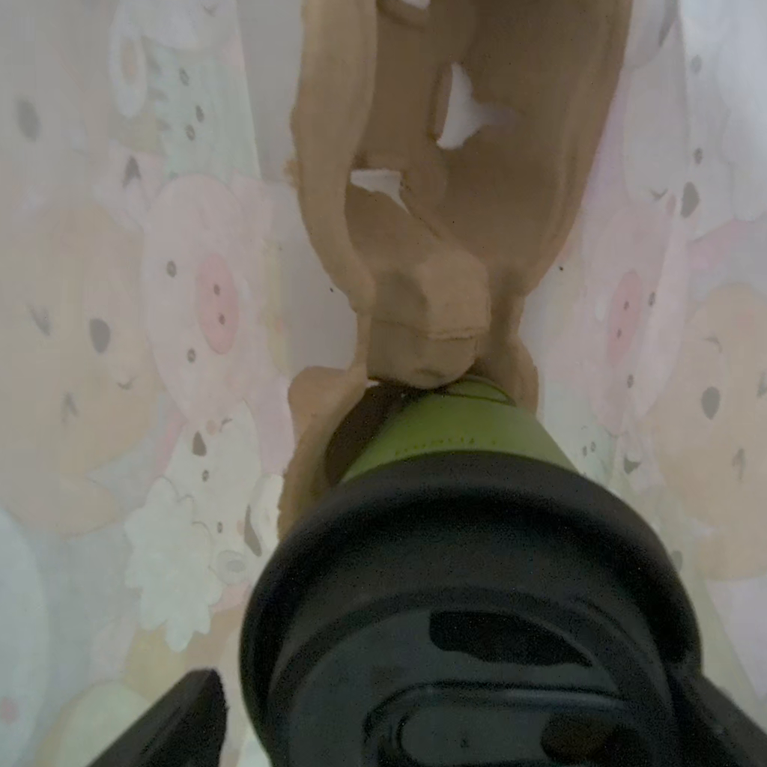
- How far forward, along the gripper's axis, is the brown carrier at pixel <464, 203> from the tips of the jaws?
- Roughly 11.3cm ahead of the tips.
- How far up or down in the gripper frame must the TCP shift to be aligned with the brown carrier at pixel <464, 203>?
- Move 7.0cm up.
